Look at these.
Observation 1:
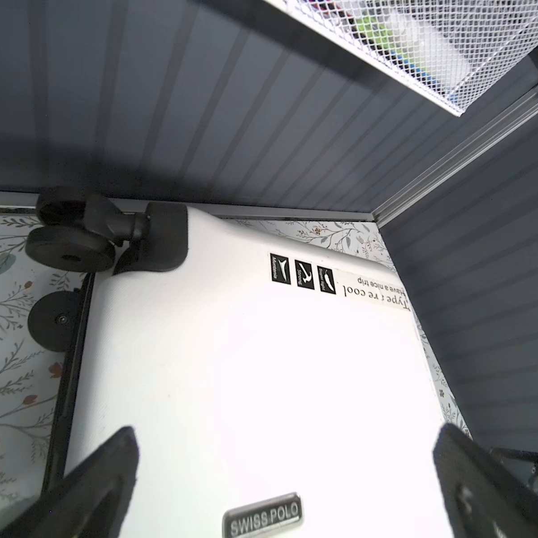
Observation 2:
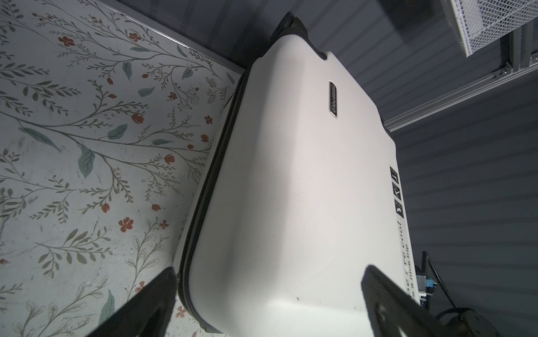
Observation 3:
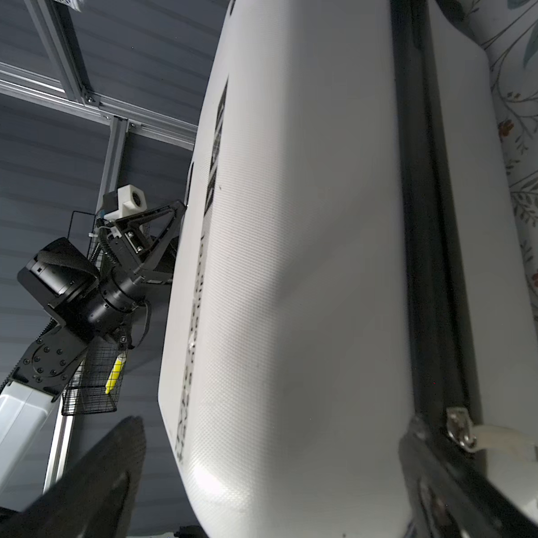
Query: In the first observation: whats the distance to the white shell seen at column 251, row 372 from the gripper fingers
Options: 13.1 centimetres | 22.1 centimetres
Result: 13.1 centimetres
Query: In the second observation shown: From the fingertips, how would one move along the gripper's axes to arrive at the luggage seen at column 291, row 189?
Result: 1.9 centimetres right; 0.5 centimetres up; 6.7 centimetres forward
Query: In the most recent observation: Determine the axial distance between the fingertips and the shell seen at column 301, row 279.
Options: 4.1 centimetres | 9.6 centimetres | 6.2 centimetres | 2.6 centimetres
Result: 4.1 centimetres
